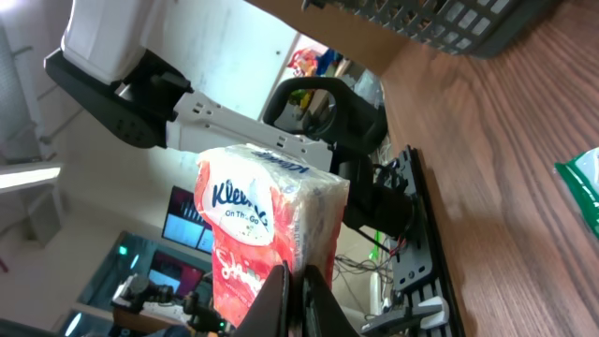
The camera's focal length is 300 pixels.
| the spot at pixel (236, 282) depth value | 124 mm |
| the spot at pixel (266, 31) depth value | 2446 mm |
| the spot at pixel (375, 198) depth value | 393 mm |
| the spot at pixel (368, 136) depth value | 1655 mm |
